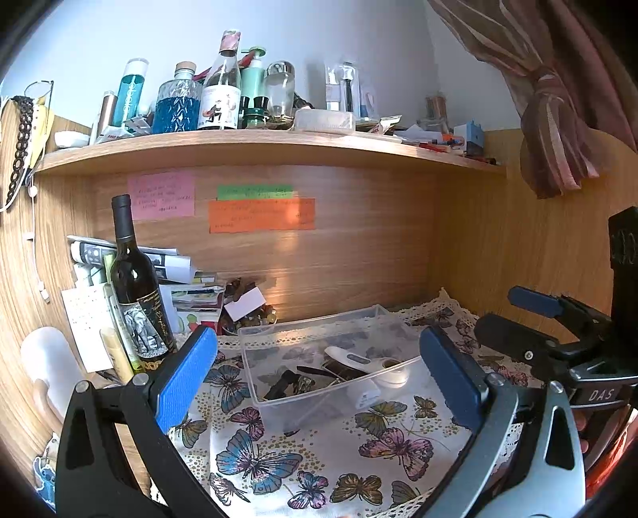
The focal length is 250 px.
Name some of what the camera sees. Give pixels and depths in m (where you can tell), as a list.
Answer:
- wooden shelf (259, 148)
- white mug (48, 359)
- dark wine bottle (137, 295): 0.240 m
- clear plastic bin (279, 403)
- white thermometer (350, 358): 0.366 m

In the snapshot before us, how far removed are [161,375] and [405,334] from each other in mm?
467

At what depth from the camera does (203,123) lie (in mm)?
225

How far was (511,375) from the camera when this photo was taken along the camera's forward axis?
286mm

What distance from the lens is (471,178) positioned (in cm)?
43.0

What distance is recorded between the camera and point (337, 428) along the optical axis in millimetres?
249

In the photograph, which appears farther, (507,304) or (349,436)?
(507,304)

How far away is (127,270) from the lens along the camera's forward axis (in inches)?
9.24

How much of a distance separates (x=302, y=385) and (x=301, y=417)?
0.061 meters

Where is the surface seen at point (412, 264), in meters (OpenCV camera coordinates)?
(0.236, 0.018, 0.589)

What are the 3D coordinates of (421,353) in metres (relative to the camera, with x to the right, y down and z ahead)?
(0.048, 0.046, 0.103)

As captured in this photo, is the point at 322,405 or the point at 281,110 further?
the point at 281,110

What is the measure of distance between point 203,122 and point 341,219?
33.8 cm

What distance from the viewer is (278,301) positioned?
0.506m

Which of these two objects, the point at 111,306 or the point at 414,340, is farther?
the point at 414,340

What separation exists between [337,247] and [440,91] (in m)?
0.536

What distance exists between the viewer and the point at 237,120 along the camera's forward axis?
264 mm

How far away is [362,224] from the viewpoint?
0.520 meters
